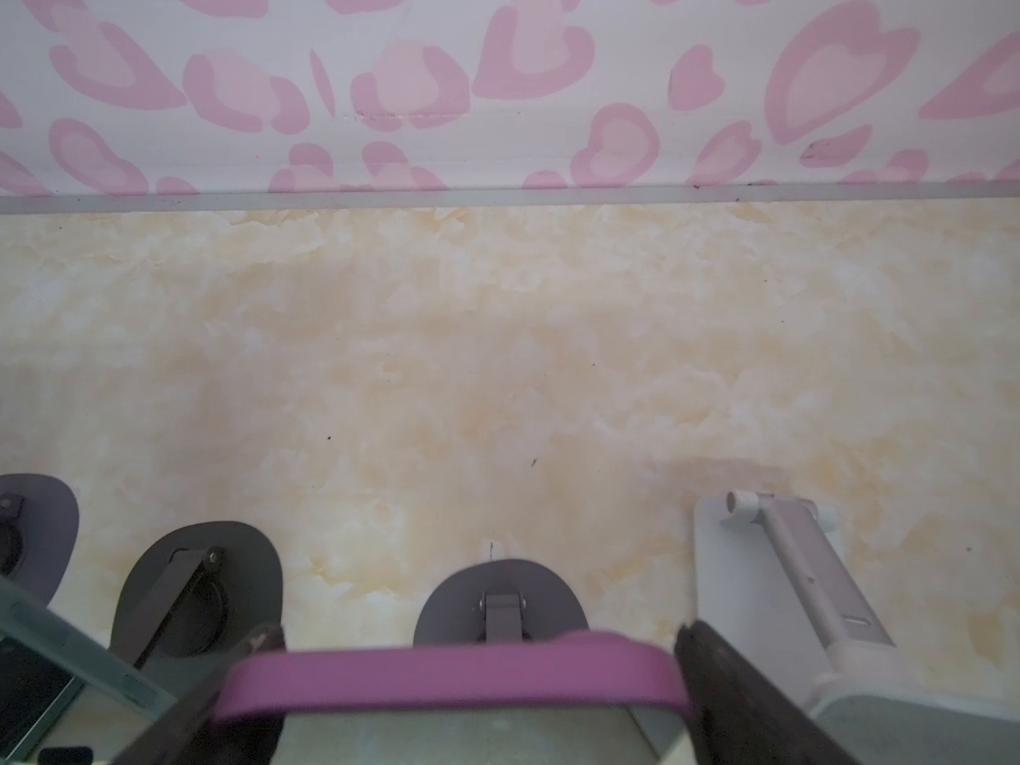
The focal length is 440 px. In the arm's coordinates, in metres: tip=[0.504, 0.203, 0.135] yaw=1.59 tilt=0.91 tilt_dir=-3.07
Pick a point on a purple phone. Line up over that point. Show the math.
Purple phone: pixel (450, 673)
Spot straight below the gripper: (472, 649)
Offset right in the picture ≈ 0.000 m
Offset up in the picture ≈ -0.001 m
Picture right, in the arm's axes = (cos(yaw), sin(yaw)) = (cos(1.59), sin(1.59)) = (-0.019, 1.000)
Picture up, in the arm's axes = (-sin(yaw), cos(yaw)) = (-1.000, -0.019)
Move = offset right * picture right + offset up * picture up = 0.000 * (-0.019, 1.000) + (-0.001) * (-1.000, -0.019) = (0.001, 0.000) m
Target = tip + move = (0.504, 0.203) + (0.001, 0.000) = (0.505, 0.203) m
Distance to move = sqrt(0.001^2 + 0.000^2) = 0.001 m
Lined up before the move (within 0.02 m)? 0.001 < 0.02, so yes
